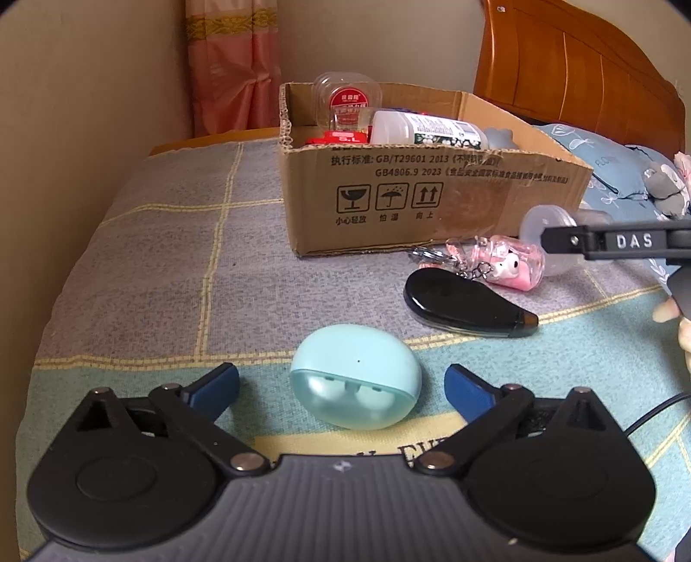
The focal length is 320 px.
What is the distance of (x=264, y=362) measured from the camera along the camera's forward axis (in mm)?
158

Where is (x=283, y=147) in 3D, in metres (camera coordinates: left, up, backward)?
(0.031, 0.077, -0.160)

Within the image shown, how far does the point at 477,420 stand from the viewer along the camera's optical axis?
75mm

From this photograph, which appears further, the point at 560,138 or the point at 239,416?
the point at 560,138

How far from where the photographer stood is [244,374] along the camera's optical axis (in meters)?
0.153

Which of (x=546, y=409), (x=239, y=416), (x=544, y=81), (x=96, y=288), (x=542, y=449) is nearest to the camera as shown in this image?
(x=542, y=449)

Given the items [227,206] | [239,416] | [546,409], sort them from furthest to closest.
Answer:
[227,206], [239,416], [546,409]

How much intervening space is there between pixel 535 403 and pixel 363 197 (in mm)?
145

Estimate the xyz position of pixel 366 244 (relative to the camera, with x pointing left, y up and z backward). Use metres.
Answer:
(-0.016, 0.031, -0.214)

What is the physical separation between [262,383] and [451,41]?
4.049 ft

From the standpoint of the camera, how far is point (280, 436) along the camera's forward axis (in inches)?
5.23

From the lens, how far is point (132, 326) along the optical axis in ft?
0.536

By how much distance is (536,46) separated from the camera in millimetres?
721

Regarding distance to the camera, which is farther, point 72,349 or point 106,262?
point 106,262

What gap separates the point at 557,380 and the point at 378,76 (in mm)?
1110

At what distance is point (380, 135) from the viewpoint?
0.209 meters

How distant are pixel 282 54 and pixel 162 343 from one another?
3.397 feet

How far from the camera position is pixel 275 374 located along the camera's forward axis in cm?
15.5

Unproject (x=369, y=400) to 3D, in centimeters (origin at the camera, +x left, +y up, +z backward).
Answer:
(-1.1, -4.5, -12.8)

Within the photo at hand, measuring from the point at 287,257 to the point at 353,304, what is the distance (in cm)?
5.7

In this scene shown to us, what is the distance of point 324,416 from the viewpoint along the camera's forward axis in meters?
0.132

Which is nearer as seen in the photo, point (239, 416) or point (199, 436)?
point (199, 436)

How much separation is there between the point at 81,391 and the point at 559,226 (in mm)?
310
